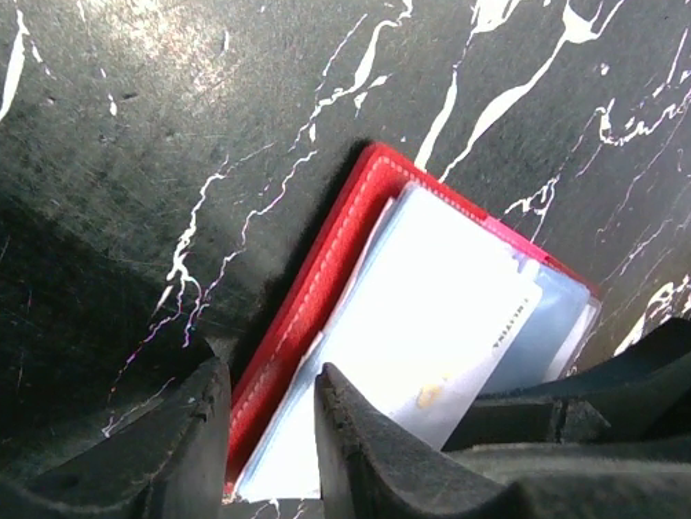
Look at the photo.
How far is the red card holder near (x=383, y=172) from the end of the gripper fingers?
~5.7 centimetres.
